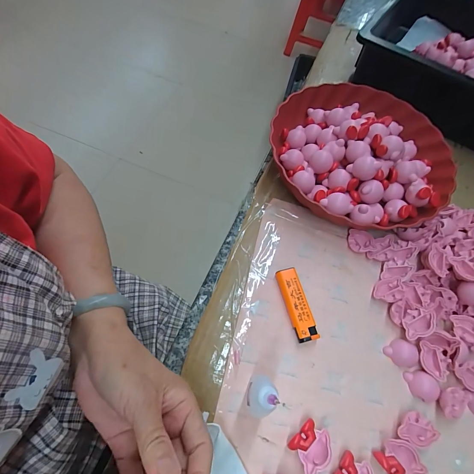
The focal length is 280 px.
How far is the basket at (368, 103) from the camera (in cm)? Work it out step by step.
Edges: (272, 153), (452, 153)
True size ~ 24.9 cm
Apparent size = 452 - 272 = 180 px
Depth = focal length * true size / apparent size = 280 * 24.9 / 180 = 38.7 cm
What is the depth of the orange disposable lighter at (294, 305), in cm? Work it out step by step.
Edges: (284, 269), (309, 340)
True size ~ 8.4 cm
Apparent size = sqrt((309 - 284)**2 + (340 - 269)**2) = 75 px
Depth = focal length * true size / apparent size = 280 * 8.4 / 75 = 31.4 cm
